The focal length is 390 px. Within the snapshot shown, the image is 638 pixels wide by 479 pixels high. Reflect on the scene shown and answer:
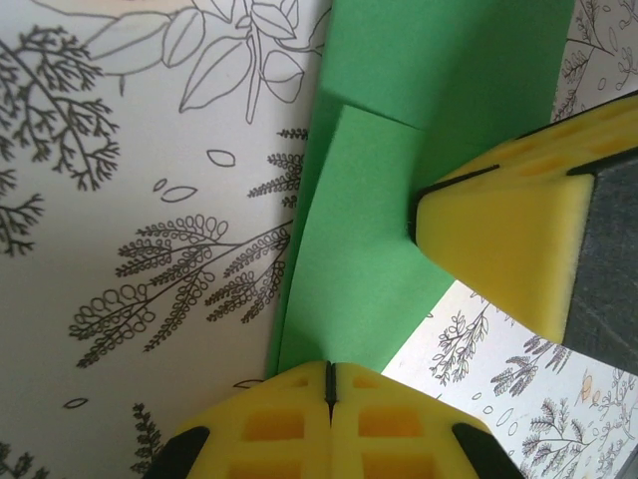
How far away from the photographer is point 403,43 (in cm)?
9.0

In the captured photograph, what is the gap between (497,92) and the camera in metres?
0.113

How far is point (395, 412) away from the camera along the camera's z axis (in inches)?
2.81

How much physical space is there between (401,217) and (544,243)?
0.034m

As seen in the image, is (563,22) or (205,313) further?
(563,22)

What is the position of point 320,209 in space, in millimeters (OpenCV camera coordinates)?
(0, -7, 85)

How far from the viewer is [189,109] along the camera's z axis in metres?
0.068

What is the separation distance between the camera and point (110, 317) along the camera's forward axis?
0.066 m

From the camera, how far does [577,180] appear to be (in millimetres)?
68

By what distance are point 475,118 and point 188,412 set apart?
4.07 inches

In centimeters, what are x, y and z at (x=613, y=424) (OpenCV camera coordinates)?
(17.7, 11.2, 23.4)

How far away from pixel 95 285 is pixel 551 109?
0.144m

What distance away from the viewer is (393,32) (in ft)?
0.287

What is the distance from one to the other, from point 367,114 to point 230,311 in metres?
0.052

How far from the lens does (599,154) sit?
0.072 metres

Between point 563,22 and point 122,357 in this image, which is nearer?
point 122,357

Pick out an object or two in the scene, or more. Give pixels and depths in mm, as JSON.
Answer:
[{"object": "paper", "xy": [369, 230], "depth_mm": 93}]
